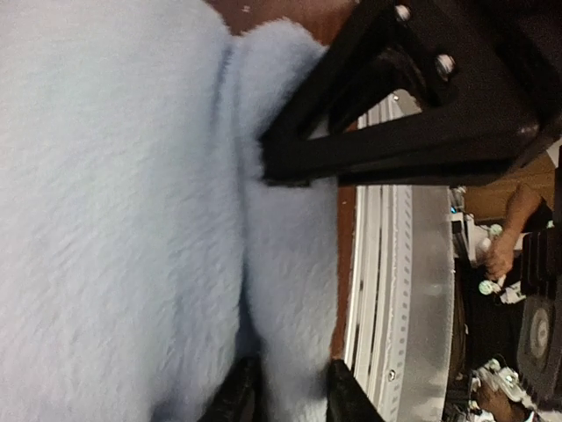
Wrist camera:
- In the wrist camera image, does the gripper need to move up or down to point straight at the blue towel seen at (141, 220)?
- up
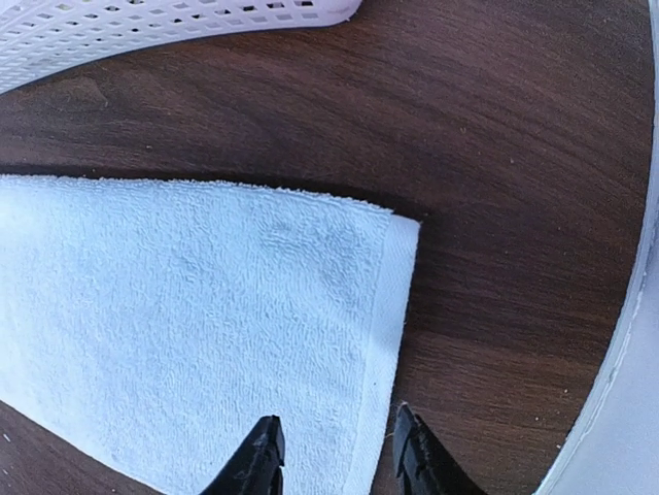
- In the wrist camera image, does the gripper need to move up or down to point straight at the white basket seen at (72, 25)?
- up
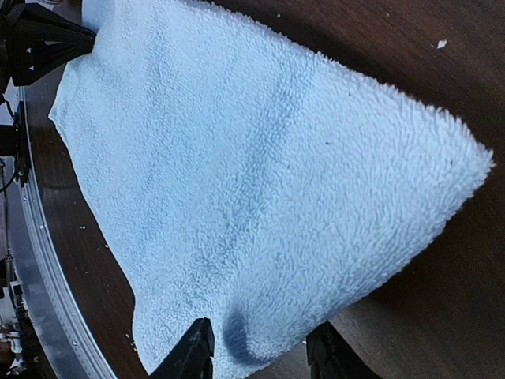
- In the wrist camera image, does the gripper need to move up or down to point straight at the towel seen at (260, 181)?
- up
